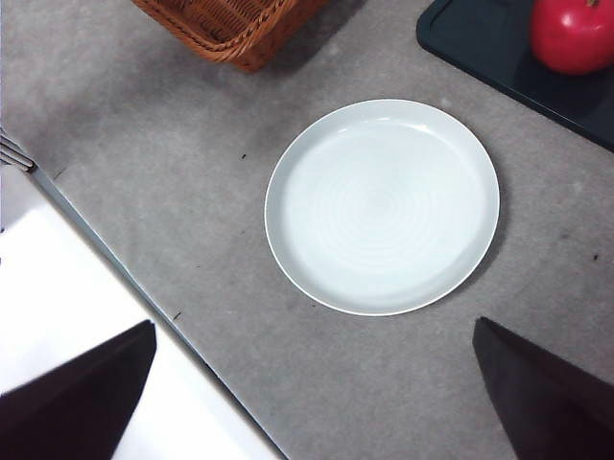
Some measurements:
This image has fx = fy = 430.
Test: the plate width greater than 30 cm? (Y/N)
N
What's the length of the vector from the tray seen at (480, 49) to the plate seen at (383, 205)? A rough figure will do. Answer in a sentence.
I'd say 17 cm.
Report the depth value at the tomato. A rough figure will do. Tell me briefly.
Roughly 30 cm.
